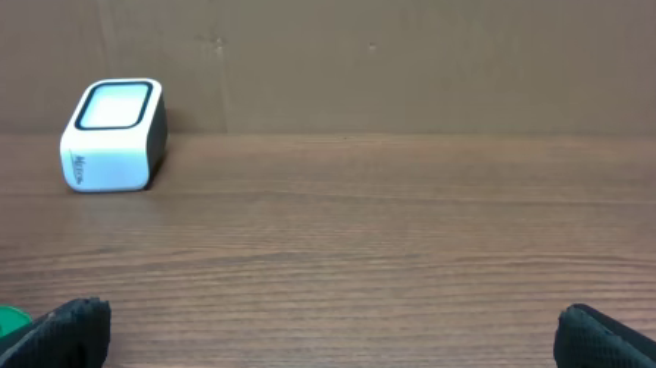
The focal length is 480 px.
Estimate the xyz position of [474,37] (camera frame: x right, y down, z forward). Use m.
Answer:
(0.177, -0.177, 0.559)

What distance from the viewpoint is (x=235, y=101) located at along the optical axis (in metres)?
0.623

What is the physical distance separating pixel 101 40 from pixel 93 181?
0.686 feet

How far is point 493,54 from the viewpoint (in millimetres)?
568

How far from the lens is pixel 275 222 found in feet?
1.488

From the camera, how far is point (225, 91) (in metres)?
0.617

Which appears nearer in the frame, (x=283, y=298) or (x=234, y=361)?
(x=234, y=361)

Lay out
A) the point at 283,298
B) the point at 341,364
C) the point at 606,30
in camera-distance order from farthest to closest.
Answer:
the point at 606,30 → the point at 283,298 → the point at 341,364

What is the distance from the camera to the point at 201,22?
0.573 metres

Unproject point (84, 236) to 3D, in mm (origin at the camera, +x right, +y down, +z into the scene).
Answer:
(-223, 48, 439)

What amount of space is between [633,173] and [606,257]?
17.8 centimetres

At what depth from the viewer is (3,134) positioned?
658mm

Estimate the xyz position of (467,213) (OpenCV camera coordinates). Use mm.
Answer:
(134, 28, 459)

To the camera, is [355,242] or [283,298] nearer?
[283,298]

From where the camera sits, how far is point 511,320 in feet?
1.120

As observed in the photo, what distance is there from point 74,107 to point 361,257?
0.477 m

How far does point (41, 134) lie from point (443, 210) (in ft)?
1.810

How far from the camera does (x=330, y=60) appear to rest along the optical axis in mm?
586

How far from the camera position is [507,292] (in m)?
0.366

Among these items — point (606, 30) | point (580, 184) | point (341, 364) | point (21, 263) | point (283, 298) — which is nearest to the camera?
point (341, 364)

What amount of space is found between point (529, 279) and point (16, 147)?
62.4 centimetres

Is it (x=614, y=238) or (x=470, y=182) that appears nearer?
(x=614, y=238)

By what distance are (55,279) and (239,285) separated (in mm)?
152
